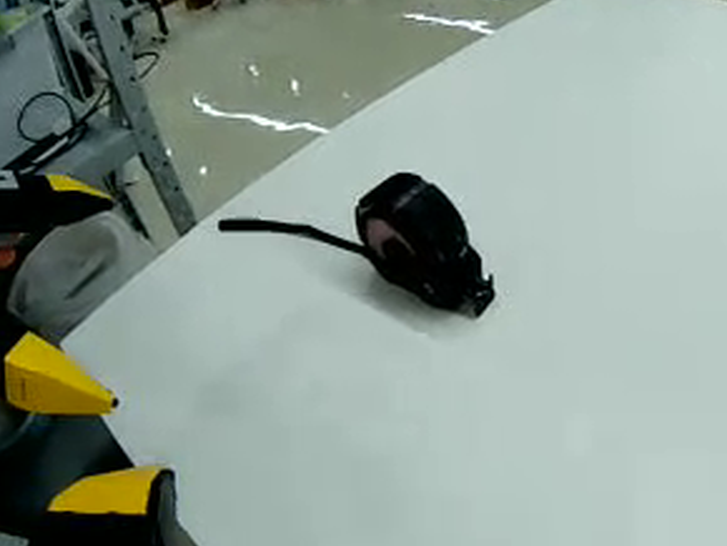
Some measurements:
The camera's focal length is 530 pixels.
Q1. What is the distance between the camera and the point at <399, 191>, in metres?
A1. 0.360

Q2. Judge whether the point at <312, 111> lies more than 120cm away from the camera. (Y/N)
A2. Y

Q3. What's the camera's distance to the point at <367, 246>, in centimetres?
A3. 40.3

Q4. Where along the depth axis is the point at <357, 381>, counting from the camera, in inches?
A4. 14.1

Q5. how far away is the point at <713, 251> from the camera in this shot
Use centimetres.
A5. 35.5

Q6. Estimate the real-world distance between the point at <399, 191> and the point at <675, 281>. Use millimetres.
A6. 217

